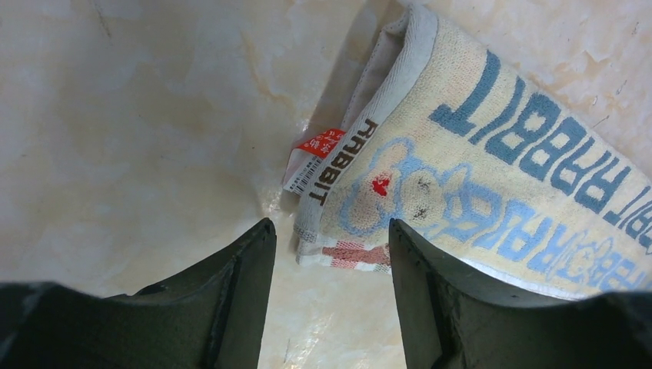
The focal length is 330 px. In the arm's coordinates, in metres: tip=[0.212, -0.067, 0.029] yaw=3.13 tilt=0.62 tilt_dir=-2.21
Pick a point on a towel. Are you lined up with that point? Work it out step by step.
Towel: pixel (465, 157)
Where the gripper would land if it went straight down: (327, 222)
Error right in the picture ≈ 0.084 m
Error up in the picture ≈ 0.021 m
Picture right, in the arm's axes = (cos(yaw), sin(yaw)) = (cos(3.13), sin(3.13)) = (-1.000, 0.012)
Picture up, in the arm's axes = (-sin(yaw), cos(yaw)) = (-0.012, -1.000)
Move = error right × picture right + error up × picture up = 0.084 × (-1.000, 0.012) + 0.021 × (-0.012, -1.000) = (-0.084, -0.020) m
Target = tip + move = (0.212, -0.067) + (-0.084, -0.020) = (0.128, -0.087) m
Length of the move = √((-0.084)² + (-0.020)²) = 0.086 m
Lined up (within 0.02 m)? 0.086 ≥ 0.02, so no
